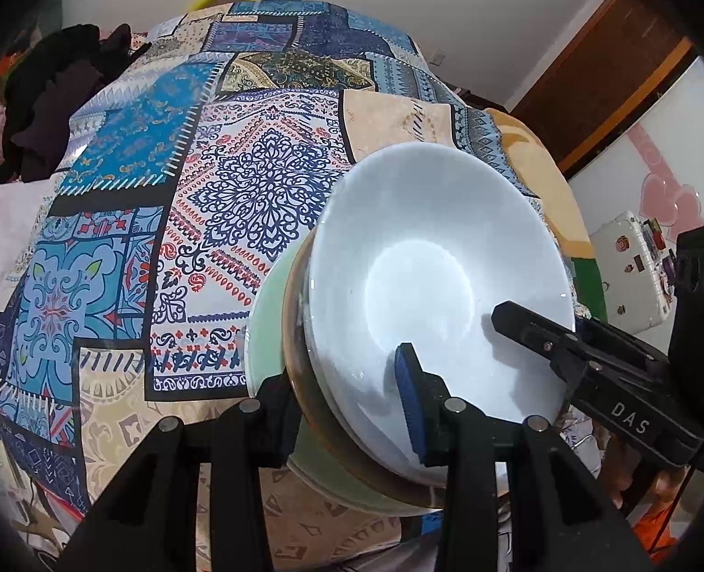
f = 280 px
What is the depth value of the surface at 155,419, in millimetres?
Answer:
125
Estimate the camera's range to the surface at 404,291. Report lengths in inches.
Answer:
5.4
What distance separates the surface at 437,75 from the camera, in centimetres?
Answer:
141.8
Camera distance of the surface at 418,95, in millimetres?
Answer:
412
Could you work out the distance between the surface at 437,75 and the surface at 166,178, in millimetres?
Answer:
1930
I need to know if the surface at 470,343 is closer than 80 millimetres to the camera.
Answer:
no
